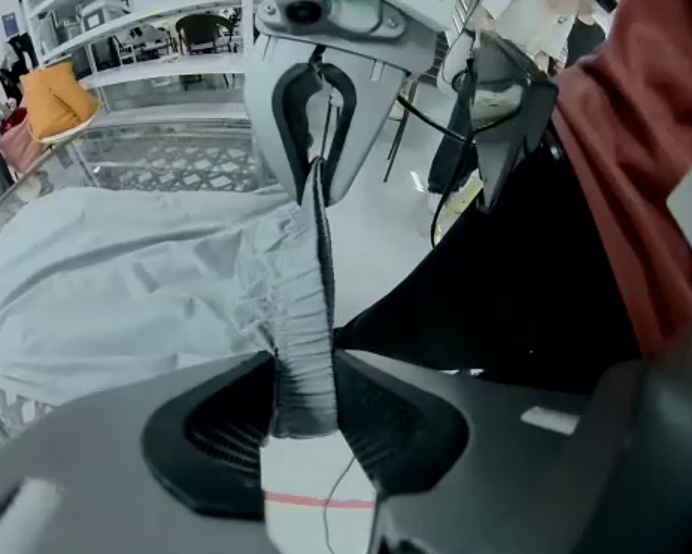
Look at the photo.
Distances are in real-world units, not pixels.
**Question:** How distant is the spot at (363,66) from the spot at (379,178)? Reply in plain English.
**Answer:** The spot at (379,178) and the spot at (363,66) are 58.7 inches apart.

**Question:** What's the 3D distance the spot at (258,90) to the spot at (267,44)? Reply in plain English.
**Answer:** Measured in 3D, the distance from the spot at (258,90) to the spot at (267,44) is 1.2 inches.

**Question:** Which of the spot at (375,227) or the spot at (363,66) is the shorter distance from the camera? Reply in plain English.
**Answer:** Between the spot at (363,66) and the spot at (375,227), the nearer to the camera turns out to be the spot at (363,66).

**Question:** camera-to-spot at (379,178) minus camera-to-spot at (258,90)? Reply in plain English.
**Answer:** Seen from the camera, the spot at (379,178) lies further off than the spot at (258,90) by about 53.6 inches.

